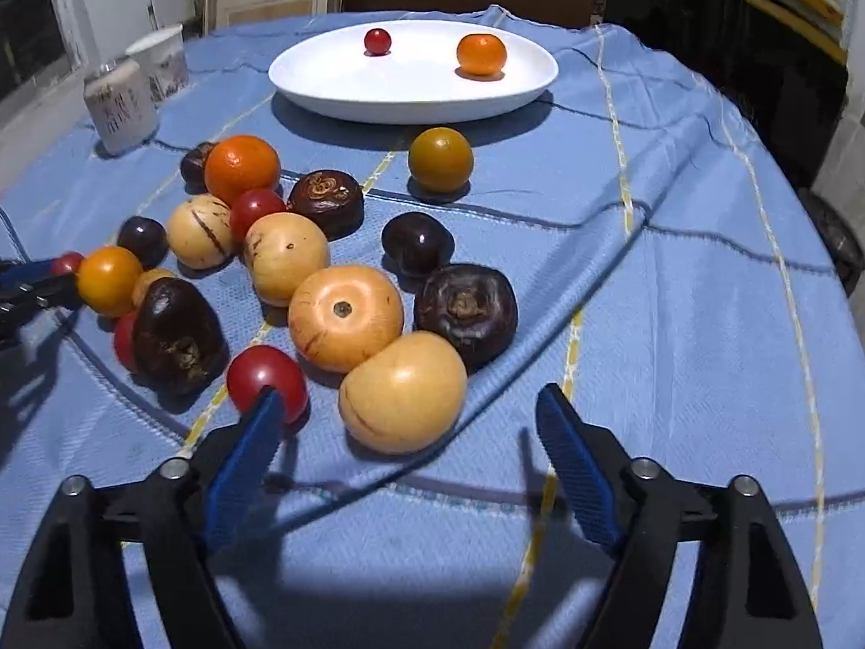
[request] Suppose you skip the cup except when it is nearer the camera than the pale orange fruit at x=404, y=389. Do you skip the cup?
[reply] Yes.
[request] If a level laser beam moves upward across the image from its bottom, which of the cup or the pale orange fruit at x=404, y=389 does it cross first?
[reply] The pale orange fruit.
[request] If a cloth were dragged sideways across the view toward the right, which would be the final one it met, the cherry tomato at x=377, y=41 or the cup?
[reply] The cherry tomato.
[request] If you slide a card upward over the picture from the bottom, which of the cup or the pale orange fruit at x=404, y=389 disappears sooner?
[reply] The pale orange fruit.
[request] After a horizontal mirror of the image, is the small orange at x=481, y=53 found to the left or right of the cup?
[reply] Left.
